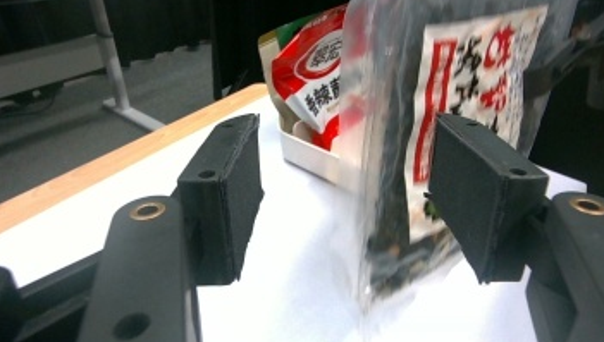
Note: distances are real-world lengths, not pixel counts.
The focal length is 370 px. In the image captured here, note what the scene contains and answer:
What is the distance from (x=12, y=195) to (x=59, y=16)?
908 millimetres

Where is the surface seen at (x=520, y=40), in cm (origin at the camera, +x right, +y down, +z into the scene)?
(12.2, -7.3, 19.9)

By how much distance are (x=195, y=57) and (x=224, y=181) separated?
8.945ft

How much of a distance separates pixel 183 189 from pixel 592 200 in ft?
0.274

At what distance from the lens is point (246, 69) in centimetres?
156.8

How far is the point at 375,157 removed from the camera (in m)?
0.177

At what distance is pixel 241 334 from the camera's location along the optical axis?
311 millimetres

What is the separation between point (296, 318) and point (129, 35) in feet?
7.960

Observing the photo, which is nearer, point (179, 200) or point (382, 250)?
point (179, 200)

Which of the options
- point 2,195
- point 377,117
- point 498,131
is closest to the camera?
point 377,117

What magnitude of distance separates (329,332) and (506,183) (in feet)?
0.898

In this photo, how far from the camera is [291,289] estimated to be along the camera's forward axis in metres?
0.347

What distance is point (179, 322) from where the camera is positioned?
52mm

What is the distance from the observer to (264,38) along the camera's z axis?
1.357 ft

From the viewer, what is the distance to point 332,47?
1.416ft

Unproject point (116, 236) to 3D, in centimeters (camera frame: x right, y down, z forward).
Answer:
(-3.3, 1.2, 6.9)

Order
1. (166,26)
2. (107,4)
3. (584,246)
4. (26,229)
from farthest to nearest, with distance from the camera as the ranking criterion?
(166,26) → (107,4) → (26,229) → (584,246)

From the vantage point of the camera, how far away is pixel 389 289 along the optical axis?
0.728 ft

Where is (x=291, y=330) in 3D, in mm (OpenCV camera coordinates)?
(-8, 133, 314)

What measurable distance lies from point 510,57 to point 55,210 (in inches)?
17.84

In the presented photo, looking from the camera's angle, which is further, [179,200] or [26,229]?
[26,229]

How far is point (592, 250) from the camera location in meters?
0.060

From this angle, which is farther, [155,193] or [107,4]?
[107,4]
